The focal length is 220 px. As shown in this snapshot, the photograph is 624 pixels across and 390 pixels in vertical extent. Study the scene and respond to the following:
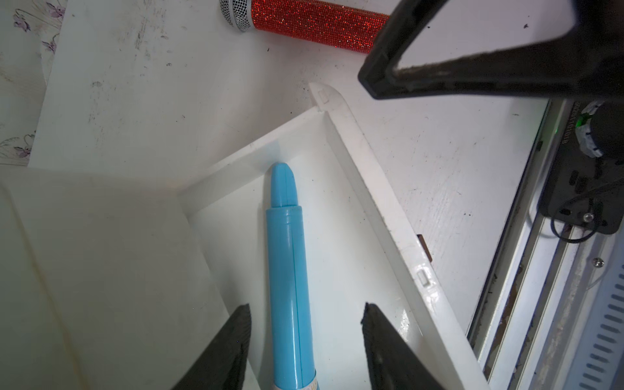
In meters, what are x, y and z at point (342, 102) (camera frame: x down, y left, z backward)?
(-0.053, -0.021, -0.137)

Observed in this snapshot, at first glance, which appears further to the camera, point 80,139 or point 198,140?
point 80,139

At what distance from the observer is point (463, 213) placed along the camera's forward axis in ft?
0.87

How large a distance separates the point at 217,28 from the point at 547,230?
0.49 metres

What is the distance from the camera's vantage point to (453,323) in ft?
0.42

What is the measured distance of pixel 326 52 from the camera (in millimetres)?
289

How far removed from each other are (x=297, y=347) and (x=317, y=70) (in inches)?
11.51

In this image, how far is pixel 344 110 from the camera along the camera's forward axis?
137 millimetres

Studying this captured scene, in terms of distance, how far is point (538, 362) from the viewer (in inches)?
9.91

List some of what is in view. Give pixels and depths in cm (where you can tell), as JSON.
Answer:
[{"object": "open white drawer", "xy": [382, 209]}, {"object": "light blue microphone", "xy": [286, 271], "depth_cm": 17.1}]

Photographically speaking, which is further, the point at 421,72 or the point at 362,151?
the point at 362,151

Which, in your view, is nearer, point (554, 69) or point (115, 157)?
point (554, 69)

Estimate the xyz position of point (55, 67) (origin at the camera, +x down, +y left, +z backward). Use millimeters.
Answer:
(-196, 422, -365)

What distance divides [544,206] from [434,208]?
0.11 metres

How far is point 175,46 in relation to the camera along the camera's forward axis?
327 millimetres

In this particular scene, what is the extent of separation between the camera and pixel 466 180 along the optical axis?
0.26 meters

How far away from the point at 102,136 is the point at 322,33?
366mm

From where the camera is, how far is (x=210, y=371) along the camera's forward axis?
0.06 metres
